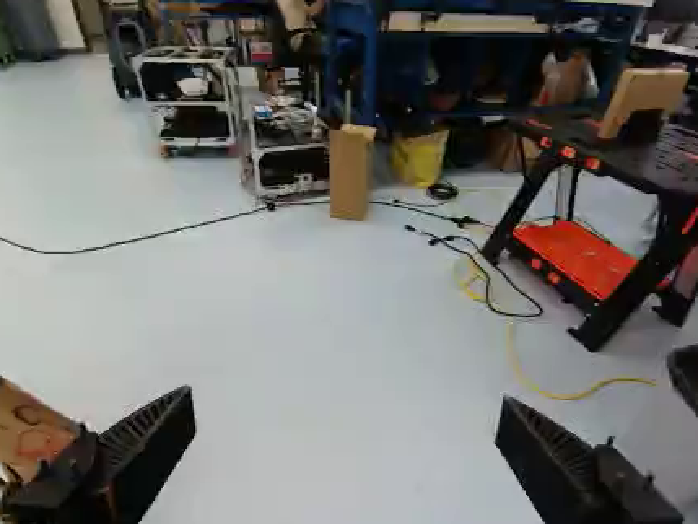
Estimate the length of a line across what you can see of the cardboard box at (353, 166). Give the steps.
True size ≈ 48.6 cm
Edges: (353, 126), (353, 218)
Size in the image = 218 - 126 = 92 px
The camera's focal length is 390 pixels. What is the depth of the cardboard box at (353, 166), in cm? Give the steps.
Depth = focal length * true size / size in the image = 390 * 48.6 / 92 = 206.0 cm
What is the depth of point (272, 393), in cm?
130.6
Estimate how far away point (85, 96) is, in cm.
421.9
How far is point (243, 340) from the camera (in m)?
1.495
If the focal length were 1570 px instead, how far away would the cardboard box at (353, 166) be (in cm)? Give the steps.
Depth = focal length * true size / size in the image = 1570 * 48.6 / 92 = 829.4 cm
